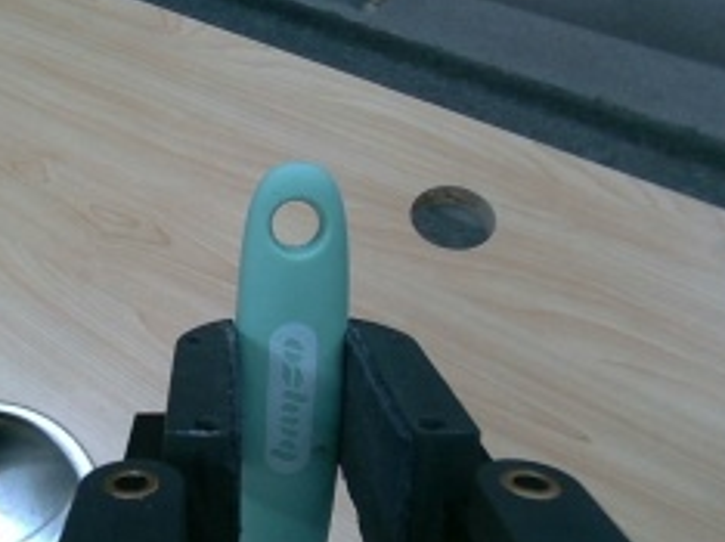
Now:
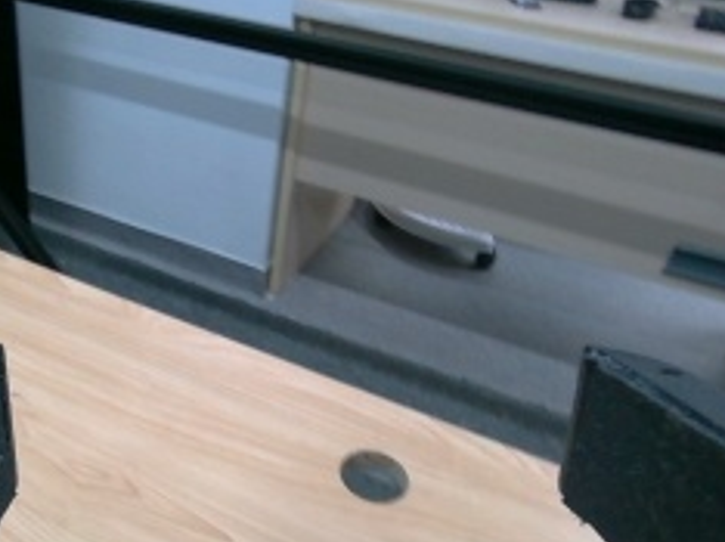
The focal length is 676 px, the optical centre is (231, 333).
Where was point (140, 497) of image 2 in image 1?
[172, 246]
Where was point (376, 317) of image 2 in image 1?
[498, 26]
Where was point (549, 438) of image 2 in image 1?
[696, 168]
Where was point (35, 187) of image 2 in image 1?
out of view
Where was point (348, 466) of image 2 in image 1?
[424, 206]
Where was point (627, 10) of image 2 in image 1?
out of view
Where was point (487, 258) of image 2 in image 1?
out of view
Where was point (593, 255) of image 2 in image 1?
out of view
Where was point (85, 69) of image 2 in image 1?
out of view
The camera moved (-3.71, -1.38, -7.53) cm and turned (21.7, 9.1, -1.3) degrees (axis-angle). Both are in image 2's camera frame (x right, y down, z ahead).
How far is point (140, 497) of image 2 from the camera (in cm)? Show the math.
Same point in image 1: (172, 246)
Lens distortion: small
Corrected for the turn = (172, 246) rotated by (-21.7, -9.1, 1.3) degrees = (56, 505)
Shift in x = 56 − 140 = -84 px
Pixels from centre = 56 − 231 = -175 px
Depth = (focal length × move right − pixels from centre × move ahead) ÷ shift = (676 × (-3.71) − (-175) × (-7.53)) ÷ (-84) = (-2507.96 − 1317.75) ÷ (-84) = -3825.71 ÷ (-84) = 45.5 cm
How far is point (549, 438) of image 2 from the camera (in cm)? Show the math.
Same point in image 1: (696, 168)
Lens distortion: small
Corrected for the turn = (696, 168) rotated by (-21.7, -9.1, 1.3) degrees = (547, 440)
Shift in x = 547 − 549 = -2 px, too small to triangulate
Estimated depth ≈ 141.4 cm
